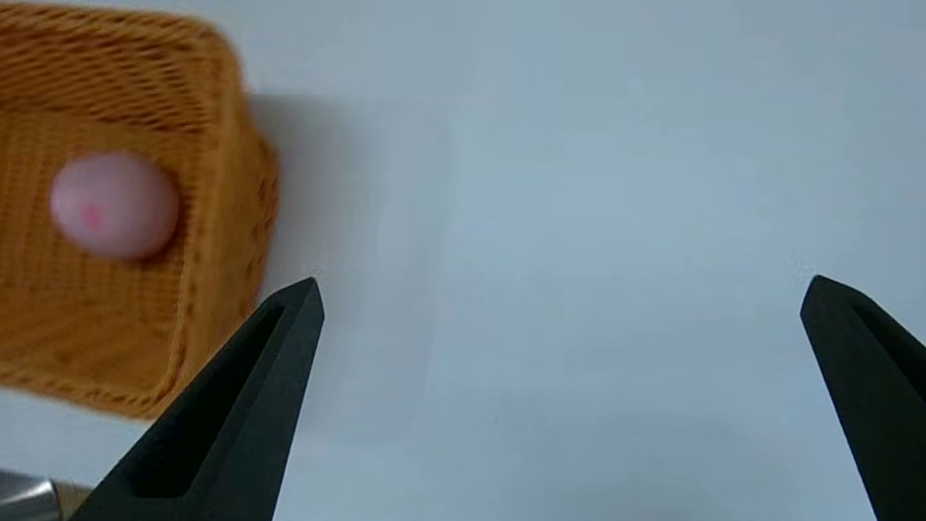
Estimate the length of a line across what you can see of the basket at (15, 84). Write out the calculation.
Actual span ≈ 19.6 cm
Edge pixels: (48, 394), (79, 8)
Span in pixels = √((79 − 48)² + (394 − 8)²) = 387 px
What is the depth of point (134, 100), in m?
0.381
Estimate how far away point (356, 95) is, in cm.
38.4
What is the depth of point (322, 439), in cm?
38.2
